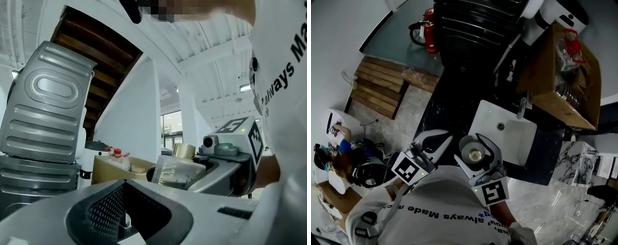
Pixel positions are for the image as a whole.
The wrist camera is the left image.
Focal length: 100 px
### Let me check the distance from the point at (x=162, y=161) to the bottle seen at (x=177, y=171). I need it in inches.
0.8 in.

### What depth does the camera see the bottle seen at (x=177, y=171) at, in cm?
11.2 cm.

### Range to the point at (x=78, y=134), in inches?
22.0 in.

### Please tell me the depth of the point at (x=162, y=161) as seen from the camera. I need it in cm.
12.4 cm.

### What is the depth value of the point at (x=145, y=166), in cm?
109.8 cm.

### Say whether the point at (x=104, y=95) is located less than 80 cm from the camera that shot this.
No.

